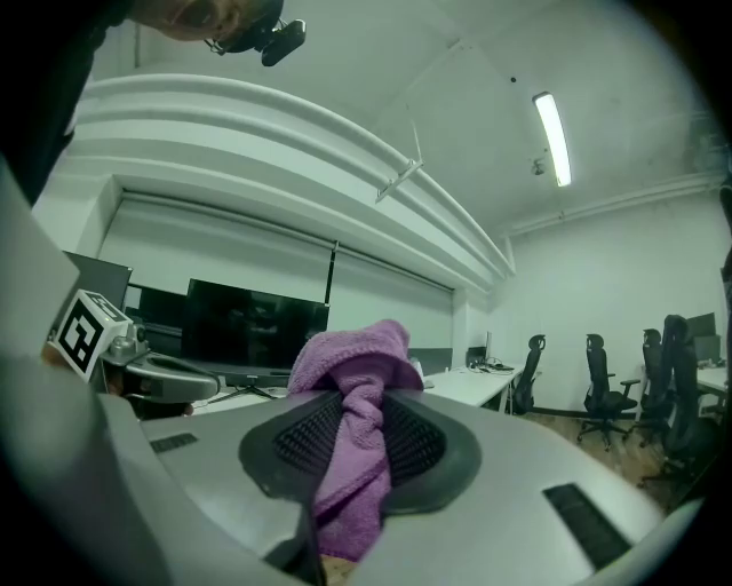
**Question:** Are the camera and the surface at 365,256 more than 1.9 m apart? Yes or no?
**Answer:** No

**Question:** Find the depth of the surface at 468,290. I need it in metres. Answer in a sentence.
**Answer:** I'd estimate 2.14 m.

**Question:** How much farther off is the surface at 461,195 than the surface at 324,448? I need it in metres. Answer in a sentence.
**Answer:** The surface at 461,195 is 1.99 m farther back.

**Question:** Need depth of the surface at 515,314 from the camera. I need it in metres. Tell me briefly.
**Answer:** Looks like 2.16 m.

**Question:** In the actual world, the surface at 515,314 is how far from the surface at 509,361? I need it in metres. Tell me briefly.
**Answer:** Roughly 0.71 m.

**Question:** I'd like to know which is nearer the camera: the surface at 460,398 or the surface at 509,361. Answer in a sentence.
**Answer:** The surface at 460,398 is closer.

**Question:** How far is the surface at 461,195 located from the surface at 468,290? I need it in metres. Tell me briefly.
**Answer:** About 1.36 m apart.

